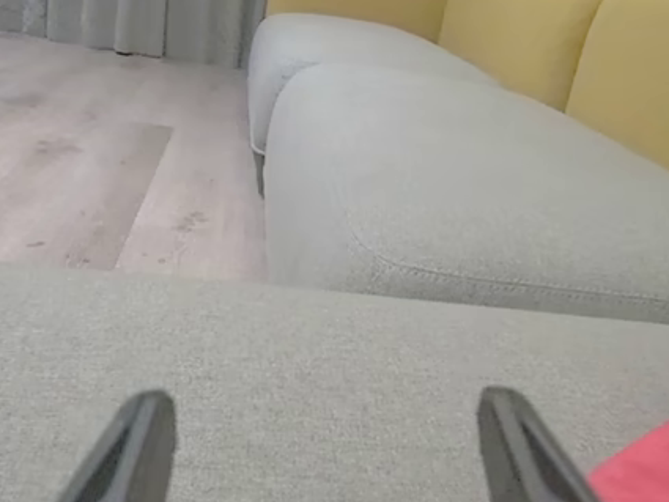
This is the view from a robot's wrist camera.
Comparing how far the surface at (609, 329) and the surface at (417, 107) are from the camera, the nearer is the surface at (609, 329).
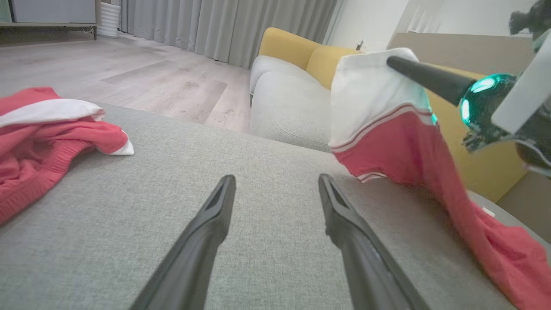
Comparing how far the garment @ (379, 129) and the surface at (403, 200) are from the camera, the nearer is the garment @ (379, 129).
